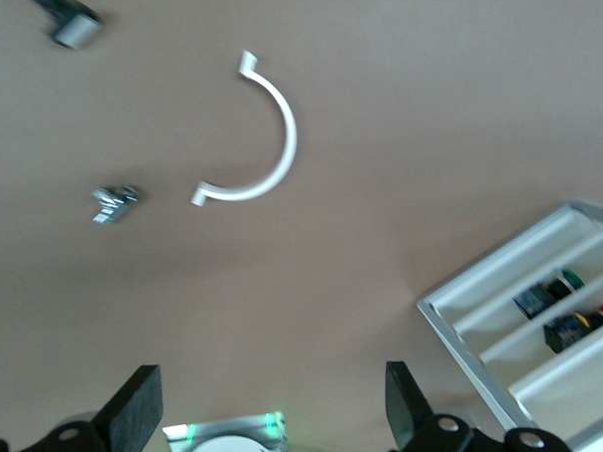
Q: Estimate how far from the lens the red-capped button located at (574, 331) is. Measure in cm. Use a full sentence.
A: Seen from the camera, the red-capped button located at (574, 331) lies at a depth of 42.9 centimetres.
Q: What depth would a depth sensor at the camera report for point (110, 119)? Measure in cm. Use a full sentence.
A: Point (110, 119) appears at a camera distance of 46.0 centimetres.
Q: The drawer shelf located at (495, 302) from point (185, 29), distance? Measure in cm. Use a full sentence.
A: Between the drawer shelf located at (495, 302) and point (185, 29), the distance is 51.5 centimetres.
Q: What's the z-distance of the white curved strip located at (292, 139) from the camera? Measure in cm. Use a full sentence.
A: The camera is separated from the white curved strip located at (292, 139) by 47.9 centimetres.
Q: Is point (242, 1) nearer to the point the photo was taken from than point (38, 292)? (yes/no)
A: yes
Q: Along the viewing direction, how far away is point (424, 76)? Measure in cm. Use a full sentence.
A: The z-distance from the camera to point (424, 76) is 48.7 centimetres.
